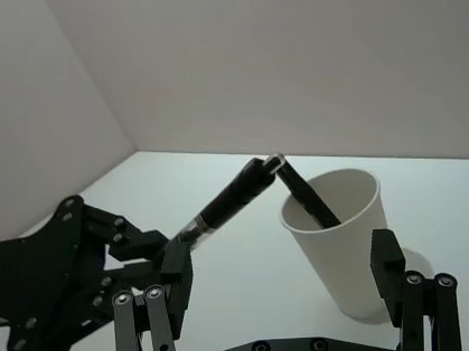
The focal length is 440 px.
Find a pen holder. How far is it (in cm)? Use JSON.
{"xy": [336, 252], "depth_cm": 34.8}
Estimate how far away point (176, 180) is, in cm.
80.6
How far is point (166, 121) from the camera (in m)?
0.931
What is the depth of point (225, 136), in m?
0.834
